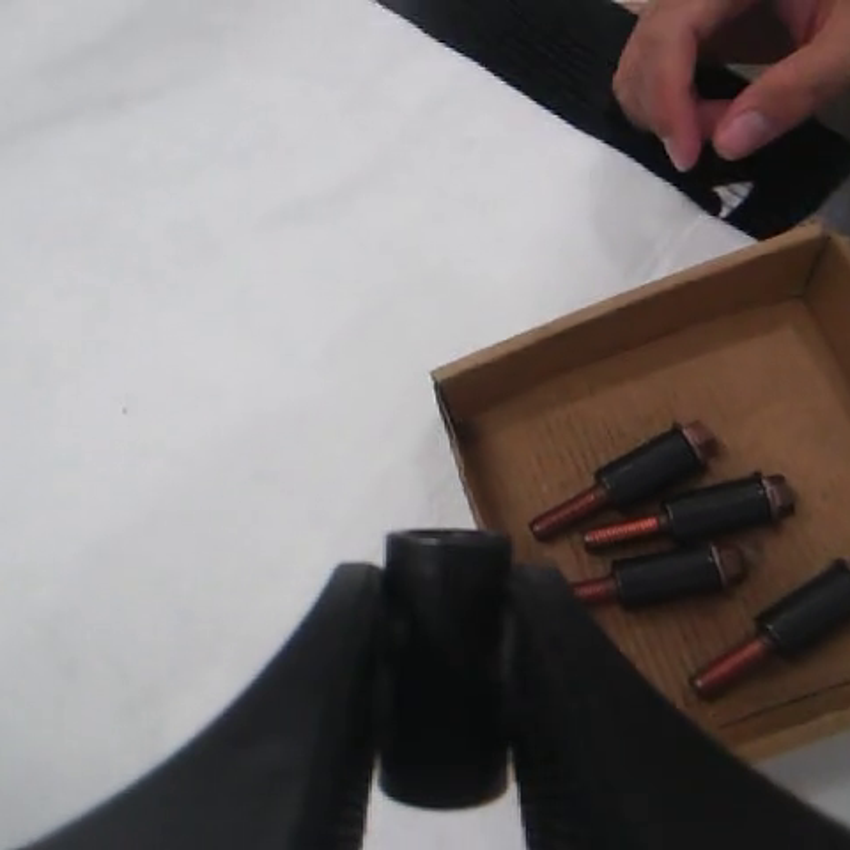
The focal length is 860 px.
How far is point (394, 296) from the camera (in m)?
0.367
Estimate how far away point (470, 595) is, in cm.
11.7
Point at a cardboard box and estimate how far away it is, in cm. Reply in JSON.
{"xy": [774, 344], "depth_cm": 34.0}
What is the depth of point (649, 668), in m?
0.309
